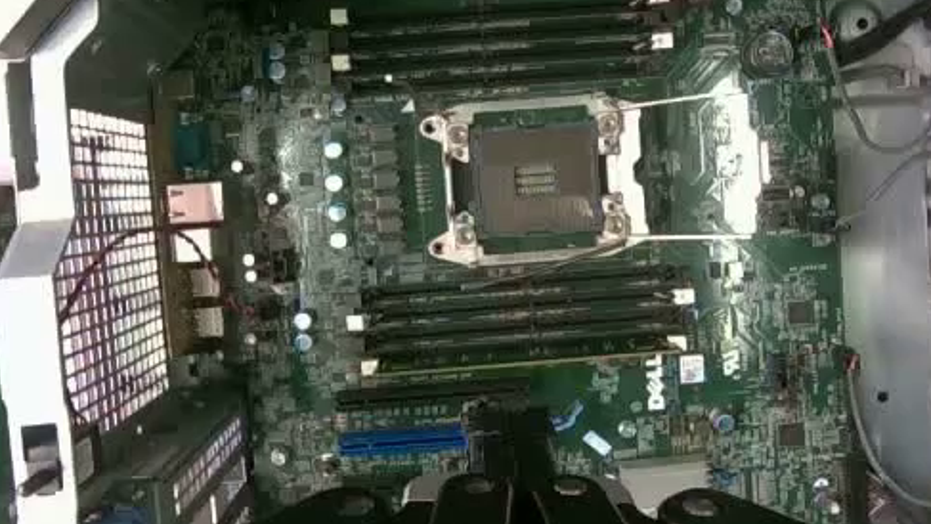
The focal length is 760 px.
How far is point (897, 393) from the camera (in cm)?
37.3
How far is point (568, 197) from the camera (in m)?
0.349
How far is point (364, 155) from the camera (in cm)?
34.8
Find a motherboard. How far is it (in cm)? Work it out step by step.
Pixel: (547, 196)
Opposite edges: (167, 277), (838, 252)
Span in the image = √((838 − 167)² + (277 − 252)²) = 671 px
Physical span ≈ 30.5 cm
Distance = focal length × physical span / span in the image = 760 × 30.5 / 671 = 34.5 cm
